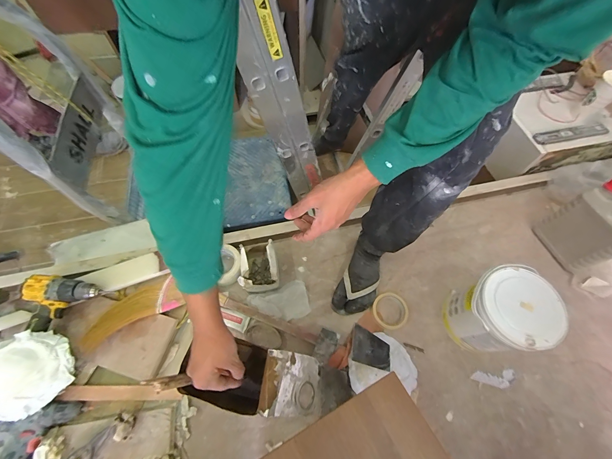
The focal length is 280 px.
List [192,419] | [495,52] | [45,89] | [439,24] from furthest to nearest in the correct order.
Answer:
[45,89] → [192,419] → [439,24] → [495,52]

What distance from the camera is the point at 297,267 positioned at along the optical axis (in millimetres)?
833

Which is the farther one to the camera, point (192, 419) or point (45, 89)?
point (45, 89)

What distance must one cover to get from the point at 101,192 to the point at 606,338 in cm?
190.6

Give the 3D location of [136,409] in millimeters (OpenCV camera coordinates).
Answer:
(-390, 414, 634)

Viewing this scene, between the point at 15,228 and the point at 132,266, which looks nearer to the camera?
the point at 132,266

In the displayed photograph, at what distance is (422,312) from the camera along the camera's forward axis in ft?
2.560

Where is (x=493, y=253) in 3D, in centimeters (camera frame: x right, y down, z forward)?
(57.9, 7.3, 85.0)

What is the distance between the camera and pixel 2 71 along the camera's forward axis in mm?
1007

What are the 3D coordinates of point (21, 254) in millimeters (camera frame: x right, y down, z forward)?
(-1123, 101, 1089)

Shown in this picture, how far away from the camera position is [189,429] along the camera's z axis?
614 millimetres

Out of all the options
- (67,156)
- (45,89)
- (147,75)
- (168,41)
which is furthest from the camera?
(45,89)

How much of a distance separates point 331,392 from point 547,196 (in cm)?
92.9

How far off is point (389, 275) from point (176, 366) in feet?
2.058

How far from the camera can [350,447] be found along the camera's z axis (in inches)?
12.54

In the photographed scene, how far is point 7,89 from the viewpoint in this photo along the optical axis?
0.996 m

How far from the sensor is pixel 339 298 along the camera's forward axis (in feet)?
2.524

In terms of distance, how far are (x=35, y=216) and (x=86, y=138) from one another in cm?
57.2

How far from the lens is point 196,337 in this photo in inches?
15.93

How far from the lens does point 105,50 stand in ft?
5.670

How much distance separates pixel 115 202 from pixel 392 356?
1.372 m

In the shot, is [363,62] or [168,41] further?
[363,62]

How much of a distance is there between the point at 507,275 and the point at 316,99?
1301 mm
